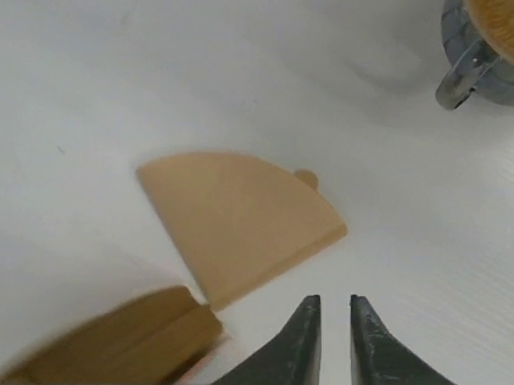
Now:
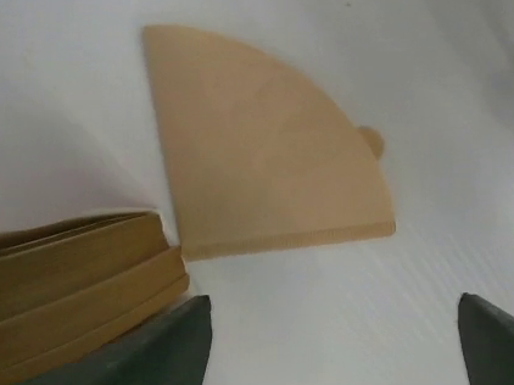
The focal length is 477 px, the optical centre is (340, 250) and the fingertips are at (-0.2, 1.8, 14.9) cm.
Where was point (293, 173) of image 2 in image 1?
[262, 221]
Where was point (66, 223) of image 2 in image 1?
[123, 302]
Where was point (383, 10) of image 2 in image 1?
[276, 93]
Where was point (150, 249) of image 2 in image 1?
[185, 306]
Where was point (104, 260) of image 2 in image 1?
[153, 318]
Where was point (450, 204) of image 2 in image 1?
[377, 196]
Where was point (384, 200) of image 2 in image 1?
[331, 213]
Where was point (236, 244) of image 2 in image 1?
[245, 285]
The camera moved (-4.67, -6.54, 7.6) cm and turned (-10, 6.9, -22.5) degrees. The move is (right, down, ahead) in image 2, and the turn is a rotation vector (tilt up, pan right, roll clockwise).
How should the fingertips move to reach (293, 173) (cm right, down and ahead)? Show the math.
Match in image 1: (262, 221)
Lens distortion: small
Without the rotation = (262, 221) rotated by (10, -6.9, 22.5) degrees = (234, 95)
Disparity in y = 95 - 173 = -78 px
Pixels from centre = 95 - 250 = -155 px
Depth = (focal length * move down - pixels from centre * move ahead) / disparity = (477 * (-6.54) - (-155) * 7.6) / (-78) = (-3119.58 - (-1178)) / (-78) = -1941.58 / (-78) = 24.9 cm
Right of the camera = (x - centre x) * depth / focal length = (293 - 340) * 24.9 / 477 = -2.5 cm
Down from the camera = (y - centre y) * depth / focal length = (173 - 250) * 24.9 / 477 = -4.0 cm
Offset = (right, down, depth) - fingertips = (-2.5, -4.0, 24.9) - (-0.2, 1.8, 14.9) = (-2.3, -5.8, 10.0) cm
Would closing now pinch that exact spot? no
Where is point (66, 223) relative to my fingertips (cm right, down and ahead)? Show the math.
Match in image 1: (123, 302)
Lens distortion: small
Without the rotation = (123, 302) rotated by (10, -6.9, 22.5) degrees = (60, 115)
Disparity in y = 115 - 223 = -108 px
Pixels from centre = 115 - 250 = -135 px
Depth = (focal length * move down - pixels from centre * move ahead) / disparity = (477 * (-6.54) - (-135) * 7.6) / (-108) = (-3119.58 - (-1026)) / (-108) = -2093.58 / (-108) = 19.4 cm
Right of the camera ~ -11.3 cm
Down from the camera ~ -1.1 cm
Offset = (right, down, depth) - fingertips = (-11.3, -1.1, 19.4) - (-0.2, 1.8, 14.9) = (-11.1, -2.9, 4.5) cm
Would closing now pinch that exact spot? no
